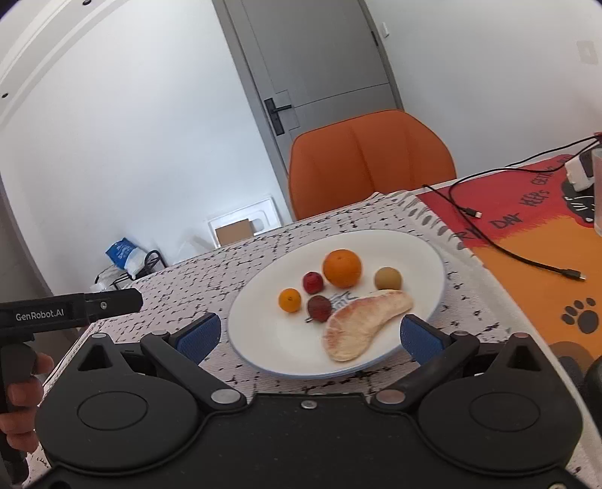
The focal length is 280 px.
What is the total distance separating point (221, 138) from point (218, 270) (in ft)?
4.43

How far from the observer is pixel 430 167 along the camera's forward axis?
0.68 meters

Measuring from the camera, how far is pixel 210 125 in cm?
150.9

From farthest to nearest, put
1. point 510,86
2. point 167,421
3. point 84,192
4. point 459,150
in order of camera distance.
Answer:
1. point 84,192
2. point 459,150
3. point 510,86
4. point 167,421

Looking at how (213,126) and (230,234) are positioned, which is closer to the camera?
(213,126)

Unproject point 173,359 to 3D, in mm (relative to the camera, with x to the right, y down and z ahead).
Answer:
(-39, 32, 70)

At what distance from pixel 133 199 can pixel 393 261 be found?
6.414 ft

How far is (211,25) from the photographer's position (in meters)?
1.23

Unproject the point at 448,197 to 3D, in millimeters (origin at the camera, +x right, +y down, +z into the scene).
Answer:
(231, -85, 416)

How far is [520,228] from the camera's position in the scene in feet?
0.91

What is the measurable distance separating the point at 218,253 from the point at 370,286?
1.156ft

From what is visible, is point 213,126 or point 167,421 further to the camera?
point 213,126

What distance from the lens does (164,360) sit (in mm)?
69

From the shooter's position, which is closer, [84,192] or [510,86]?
[510,86]

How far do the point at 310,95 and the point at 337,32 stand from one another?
45.5cm

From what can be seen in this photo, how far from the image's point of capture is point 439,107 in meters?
1.06

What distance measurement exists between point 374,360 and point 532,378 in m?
0.12

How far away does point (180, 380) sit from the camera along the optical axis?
6.1 centimetres

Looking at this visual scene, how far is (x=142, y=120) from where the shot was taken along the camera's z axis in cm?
145.9

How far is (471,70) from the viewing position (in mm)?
700

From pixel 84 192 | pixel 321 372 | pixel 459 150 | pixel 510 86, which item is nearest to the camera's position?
pixel 321 372

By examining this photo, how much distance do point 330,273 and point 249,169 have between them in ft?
4.89

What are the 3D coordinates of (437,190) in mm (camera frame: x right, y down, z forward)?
(232, -106, 459)
